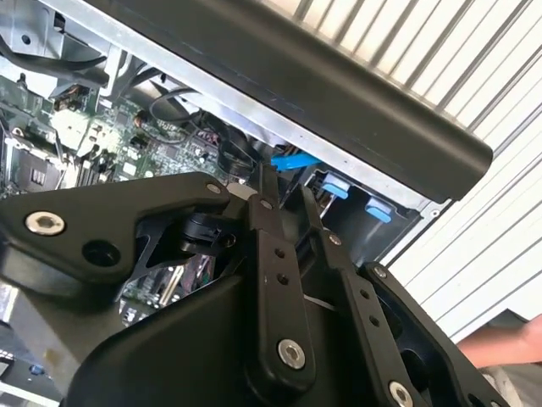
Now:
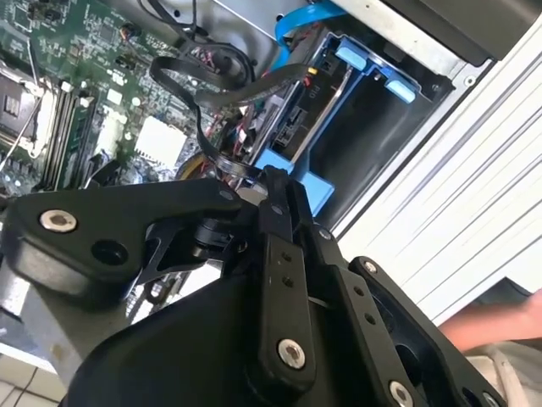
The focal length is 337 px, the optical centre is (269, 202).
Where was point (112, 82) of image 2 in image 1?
[127, 157]
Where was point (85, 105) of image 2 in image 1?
[104, 178]
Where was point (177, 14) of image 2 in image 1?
[185, 101]
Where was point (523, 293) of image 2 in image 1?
[522, 320]
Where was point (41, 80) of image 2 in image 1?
[64, 155]
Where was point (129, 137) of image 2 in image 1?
hidden
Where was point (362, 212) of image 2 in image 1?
hidden
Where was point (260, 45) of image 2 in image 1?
hidden
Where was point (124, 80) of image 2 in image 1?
[138, 156]
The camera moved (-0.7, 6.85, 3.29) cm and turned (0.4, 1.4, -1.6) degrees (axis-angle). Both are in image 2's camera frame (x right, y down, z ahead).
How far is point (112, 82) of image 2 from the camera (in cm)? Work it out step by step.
In image 1: (127, 157)
Lens distortion: small
With the camera's turn undone = (127, 157) rotated by (-0.4, -1.4, 1.6) degrees = (119, 155)
Parallax in y = 155 - 82 = 73 px
Pixels from centre = 155 - 202 = -47 px
Depth = (focal length * move down - pixels from centre * move ahead) / parallax = (337 * 6.85 - (-47) * 3.29) / 73 = (2308.45 - (-154.63)) / 73 = 2463.08 / 73 = 33.7 cm
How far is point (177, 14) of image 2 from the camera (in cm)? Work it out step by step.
In image 1: (185, 101)
Lens distortion: small
With the camera's turn undone = (185, 101) rotated by (-0.4, -1.4, 1.6) degrees = (179, 101)
Parallax in y = 101 - 14 = 87 px
Pixels from centre = 101 - 202 = -101 px
Depth = (focal length * move down - pixels from centre * move ahead) / parallax = (337 * 6.85 - (-101) * 3.29) / 87 = (2308.45 - (-332.29)) / 87 = 2640.74 / 87 = 30.4 cm
